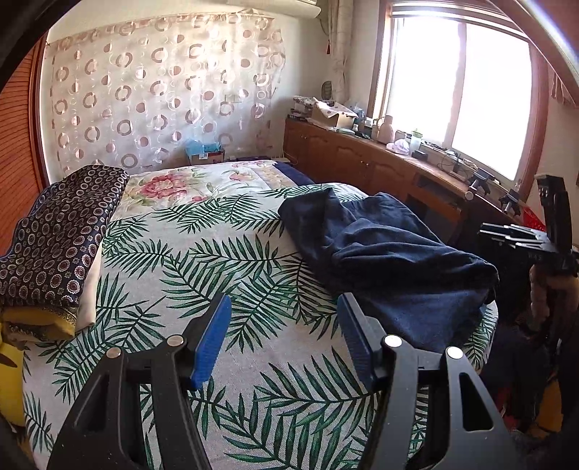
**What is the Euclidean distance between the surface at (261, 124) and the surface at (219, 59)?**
76.6 centimetres.

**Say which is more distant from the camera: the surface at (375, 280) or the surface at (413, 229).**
The surface at (413, 229).

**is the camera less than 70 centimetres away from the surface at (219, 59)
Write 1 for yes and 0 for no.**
0

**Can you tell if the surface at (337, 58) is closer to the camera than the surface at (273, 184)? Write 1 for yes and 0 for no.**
0

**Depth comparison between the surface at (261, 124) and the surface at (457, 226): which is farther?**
The surface at (261, 124).

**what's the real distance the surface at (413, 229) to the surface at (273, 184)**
85.8 centimetres.

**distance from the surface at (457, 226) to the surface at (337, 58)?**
190.2 centimetres.

